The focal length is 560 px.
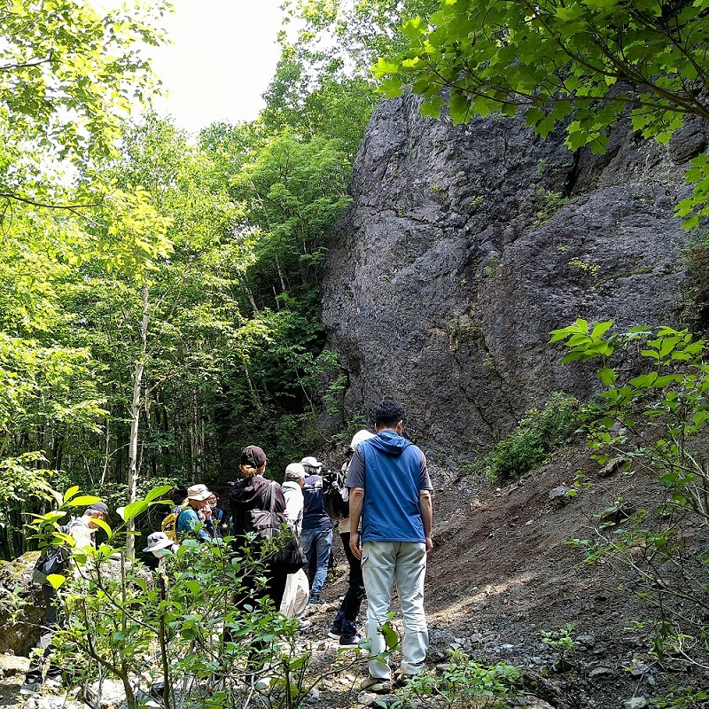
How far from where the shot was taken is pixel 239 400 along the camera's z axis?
18.3m

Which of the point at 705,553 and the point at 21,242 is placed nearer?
the point at 705,553

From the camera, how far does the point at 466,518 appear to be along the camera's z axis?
368 inches

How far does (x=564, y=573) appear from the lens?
5.65 metres

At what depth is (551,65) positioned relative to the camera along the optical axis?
7.39 ft

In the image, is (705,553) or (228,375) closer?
(705,553)

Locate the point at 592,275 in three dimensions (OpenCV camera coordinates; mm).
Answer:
(4619, -1540, 10953)

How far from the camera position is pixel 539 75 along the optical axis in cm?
223

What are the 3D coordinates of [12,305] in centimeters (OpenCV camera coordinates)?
(-689, -99, 1138)

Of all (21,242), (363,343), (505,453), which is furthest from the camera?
(363,343)

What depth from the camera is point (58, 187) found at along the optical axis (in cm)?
705

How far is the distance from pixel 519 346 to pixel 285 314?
8023 mm

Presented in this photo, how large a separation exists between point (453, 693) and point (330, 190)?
1728cm

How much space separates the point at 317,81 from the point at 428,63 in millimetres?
25043

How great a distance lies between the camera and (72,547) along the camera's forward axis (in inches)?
74.4

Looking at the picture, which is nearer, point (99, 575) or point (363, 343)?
point (99, 575)

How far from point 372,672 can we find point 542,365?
7.91 meters

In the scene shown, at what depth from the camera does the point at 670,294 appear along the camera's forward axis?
32.1 feet

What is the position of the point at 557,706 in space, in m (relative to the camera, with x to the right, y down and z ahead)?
(1.21, 2.10, 3.37)

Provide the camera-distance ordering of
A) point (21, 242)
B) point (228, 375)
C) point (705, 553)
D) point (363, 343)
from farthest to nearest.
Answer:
1. point (228, 375)
2. point (363, 343)
3. point (21, 242)
4. point (705, 553)

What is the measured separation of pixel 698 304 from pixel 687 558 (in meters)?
6.01

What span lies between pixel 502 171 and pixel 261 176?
27.5 feet

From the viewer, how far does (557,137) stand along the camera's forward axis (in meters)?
14.0
